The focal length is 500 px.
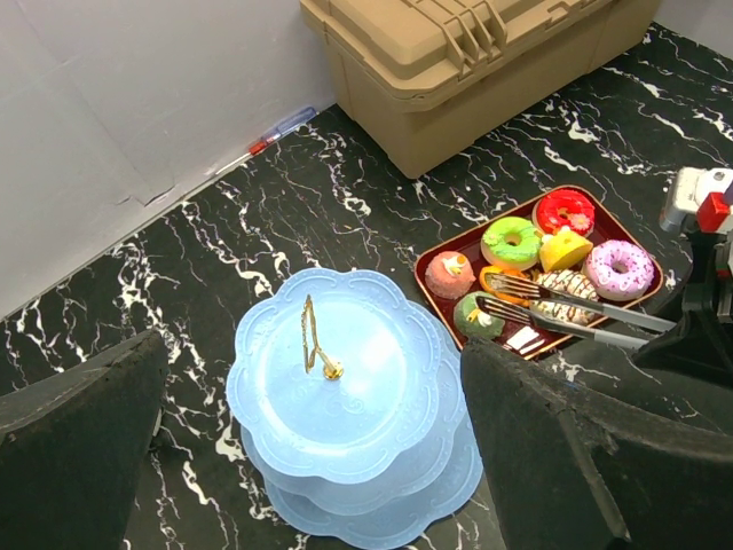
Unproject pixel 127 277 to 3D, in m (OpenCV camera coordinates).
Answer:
(-0.334, 0.004, 0.662)

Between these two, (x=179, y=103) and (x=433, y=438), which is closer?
(x=433, y=438)

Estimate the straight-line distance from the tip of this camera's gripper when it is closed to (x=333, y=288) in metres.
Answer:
0.228

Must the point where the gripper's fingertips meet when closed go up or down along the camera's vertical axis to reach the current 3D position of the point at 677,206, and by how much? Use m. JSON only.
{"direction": "up", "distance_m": 0.062}

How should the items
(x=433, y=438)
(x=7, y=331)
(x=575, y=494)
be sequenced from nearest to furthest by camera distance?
1. (x=575, y=494)
2. (x=433, y=438)
3. (x=7, y=331)

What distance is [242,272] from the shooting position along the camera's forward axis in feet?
2.128

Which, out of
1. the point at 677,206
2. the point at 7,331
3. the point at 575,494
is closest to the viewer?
the point at 575,494

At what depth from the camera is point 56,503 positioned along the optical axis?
8.3 centimetres

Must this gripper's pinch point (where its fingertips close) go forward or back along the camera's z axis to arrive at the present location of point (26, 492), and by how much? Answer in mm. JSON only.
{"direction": "back", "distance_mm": 74}

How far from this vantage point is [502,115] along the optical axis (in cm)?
68.0

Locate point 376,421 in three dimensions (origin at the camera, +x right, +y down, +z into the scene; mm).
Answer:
(6, 101, 342)

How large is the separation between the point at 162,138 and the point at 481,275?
0.460 meters

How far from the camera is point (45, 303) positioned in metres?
0.655

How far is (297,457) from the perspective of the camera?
32.8cm

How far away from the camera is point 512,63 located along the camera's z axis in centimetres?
59.2

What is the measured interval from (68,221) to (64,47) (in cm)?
23.6

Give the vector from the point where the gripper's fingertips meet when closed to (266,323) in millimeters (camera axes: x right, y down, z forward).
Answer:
(-60, 18, 222)

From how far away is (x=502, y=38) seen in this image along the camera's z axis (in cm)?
52.4

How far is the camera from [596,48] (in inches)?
27.06

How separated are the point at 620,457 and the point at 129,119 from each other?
0.676 meters

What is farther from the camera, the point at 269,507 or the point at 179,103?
the point at 179,103

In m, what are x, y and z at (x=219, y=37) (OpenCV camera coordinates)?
(-0.187, -0.302, 0.612)

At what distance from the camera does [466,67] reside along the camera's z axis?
52.5 centimetres

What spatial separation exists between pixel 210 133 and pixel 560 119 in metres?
0.495

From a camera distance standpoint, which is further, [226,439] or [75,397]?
[226,439]

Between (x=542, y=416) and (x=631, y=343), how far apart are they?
1.312ft

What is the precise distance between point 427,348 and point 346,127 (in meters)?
0.486
